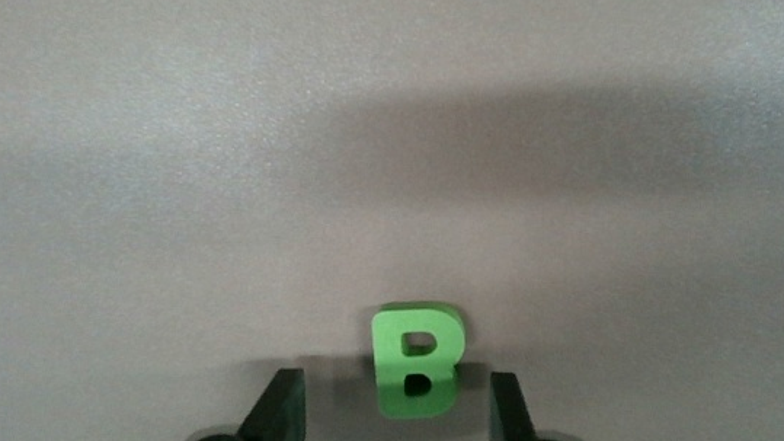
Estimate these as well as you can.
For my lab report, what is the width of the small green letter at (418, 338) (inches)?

About 0.9 inches

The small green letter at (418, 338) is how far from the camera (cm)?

About 16.0 centimeters

